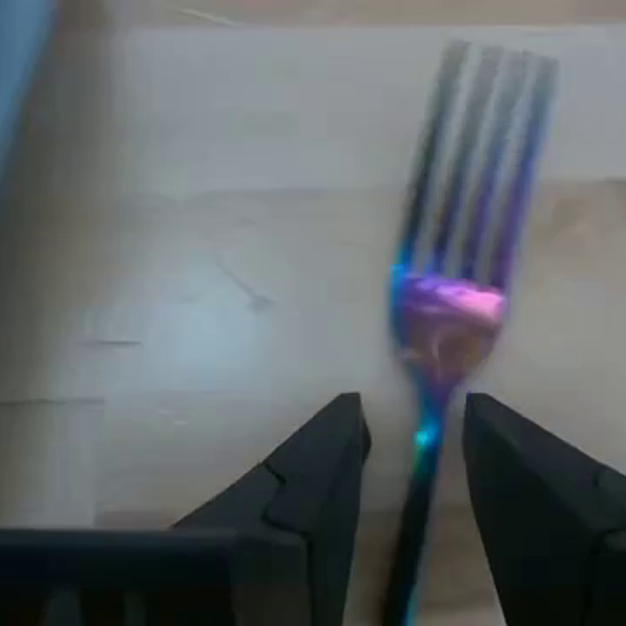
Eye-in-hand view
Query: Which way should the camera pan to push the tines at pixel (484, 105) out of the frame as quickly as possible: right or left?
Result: left
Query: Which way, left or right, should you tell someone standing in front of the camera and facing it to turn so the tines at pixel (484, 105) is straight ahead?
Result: left
